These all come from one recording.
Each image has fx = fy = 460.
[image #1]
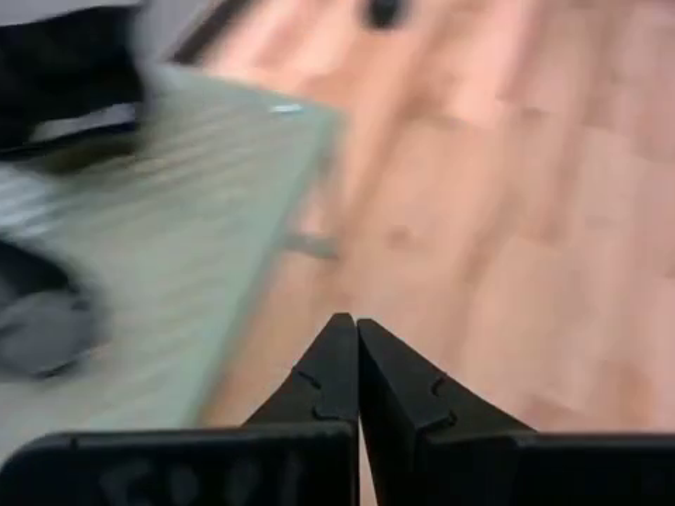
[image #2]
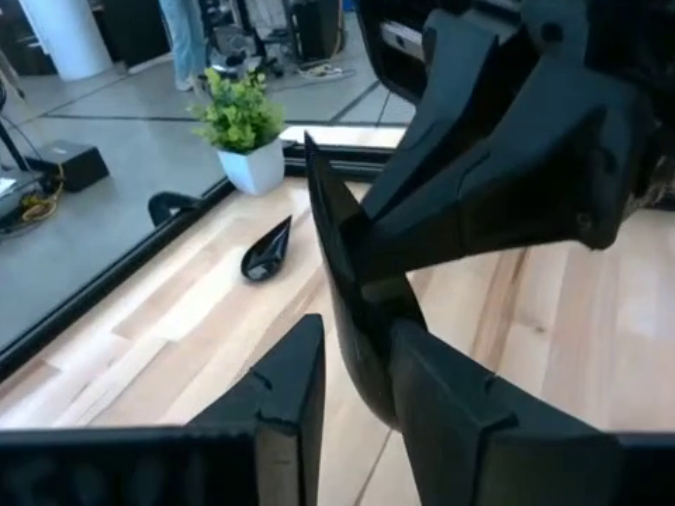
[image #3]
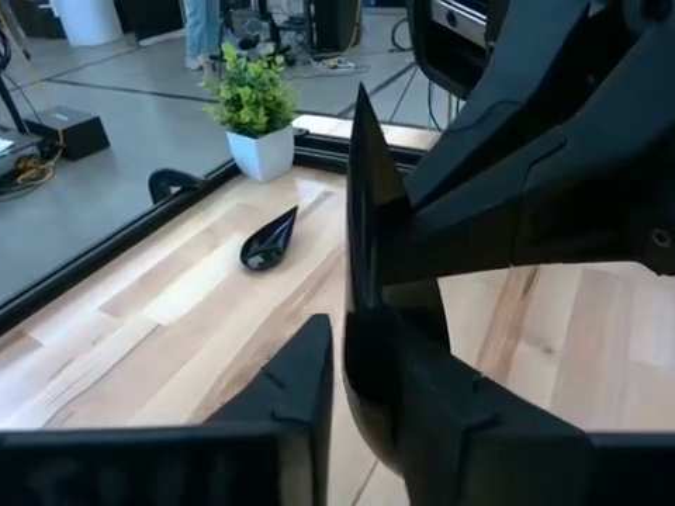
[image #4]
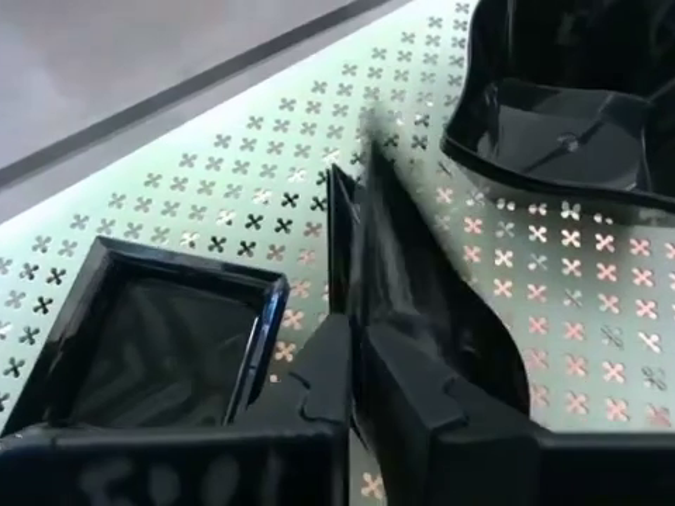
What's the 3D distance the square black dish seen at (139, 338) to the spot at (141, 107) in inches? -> 64.3
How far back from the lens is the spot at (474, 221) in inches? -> 6.5
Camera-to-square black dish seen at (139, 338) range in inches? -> 5.6
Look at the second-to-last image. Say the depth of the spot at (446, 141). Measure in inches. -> 4.6
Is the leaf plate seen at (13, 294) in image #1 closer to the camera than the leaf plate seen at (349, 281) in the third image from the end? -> Nope.
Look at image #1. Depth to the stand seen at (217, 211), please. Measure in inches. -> 8.7
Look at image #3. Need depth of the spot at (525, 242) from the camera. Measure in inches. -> 4.4
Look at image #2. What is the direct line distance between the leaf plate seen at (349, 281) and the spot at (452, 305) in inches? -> 12.1
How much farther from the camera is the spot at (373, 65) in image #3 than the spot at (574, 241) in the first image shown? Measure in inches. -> 141.4
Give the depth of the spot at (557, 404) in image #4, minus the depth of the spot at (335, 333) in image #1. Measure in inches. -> 1.7
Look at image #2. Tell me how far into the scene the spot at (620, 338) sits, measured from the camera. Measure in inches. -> 14.1
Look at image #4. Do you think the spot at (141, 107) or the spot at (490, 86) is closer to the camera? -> spot at (490, 86)
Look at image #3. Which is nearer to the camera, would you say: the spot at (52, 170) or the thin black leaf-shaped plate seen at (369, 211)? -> thin black leaf-shaped plate seen at (369, 211)
